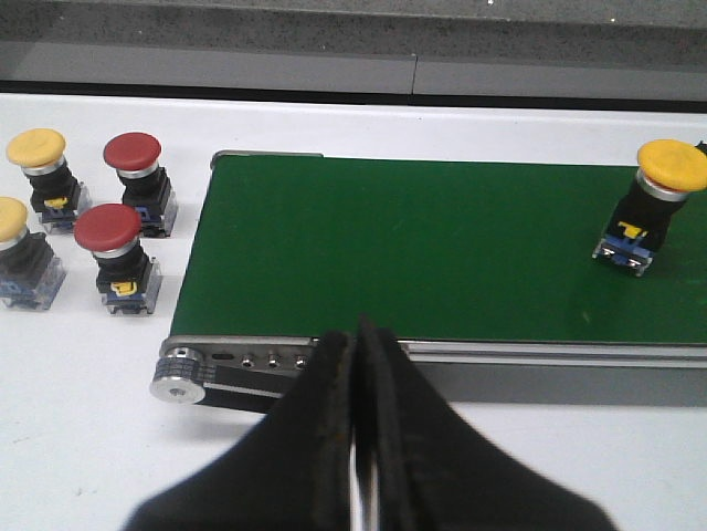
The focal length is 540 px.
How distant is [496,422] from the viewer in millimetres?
333

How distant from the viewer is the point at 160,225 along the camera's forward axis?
41.5cm

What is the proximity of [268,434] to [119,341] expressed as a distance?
0.324 metres

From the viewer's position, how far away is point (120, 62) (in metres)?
0.522

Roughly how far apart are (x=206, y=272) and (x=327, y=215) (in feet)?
0.279

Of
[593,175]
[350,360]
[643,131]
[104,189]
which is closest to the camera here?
[350,360]

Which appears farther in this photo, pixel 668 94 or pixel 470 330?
pixel 668 94

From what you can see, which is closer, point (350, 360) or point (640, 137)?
point (350, 360)

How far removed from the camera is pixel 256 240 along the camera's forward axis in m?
0.336

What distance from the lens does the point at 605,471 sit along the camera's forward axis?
31.4 cm

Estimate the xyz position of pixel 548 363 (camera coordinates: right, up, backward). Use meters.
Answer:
(0.108, -0.068, -0.303)

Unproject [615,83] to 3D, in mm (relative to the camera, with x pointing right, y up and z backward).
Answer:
(262, 158, -548)

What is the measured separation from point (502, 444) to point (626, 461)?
7.2 cm

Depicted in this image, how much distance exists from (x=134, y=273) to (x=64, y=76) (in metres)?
0.296

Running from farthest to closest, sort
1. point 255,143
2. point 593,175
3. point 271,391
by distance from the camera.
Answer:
point 255,143, point 593,175, point 271,391

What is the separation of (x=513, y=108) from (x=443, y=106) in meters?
0.071

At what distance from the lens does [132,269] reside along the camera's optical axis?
1.151 ft

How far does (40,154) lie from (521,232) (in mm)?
327

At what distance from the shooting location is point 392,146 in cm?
51.0

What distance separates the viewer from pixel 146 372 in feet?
1.139

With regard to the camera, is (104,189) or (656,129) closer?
(104,189)

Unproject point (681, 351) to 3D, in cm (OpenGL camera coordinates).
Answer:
(17.7, -6.0, -29.7)

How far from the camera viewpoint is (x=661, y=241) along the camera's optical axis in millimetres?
309
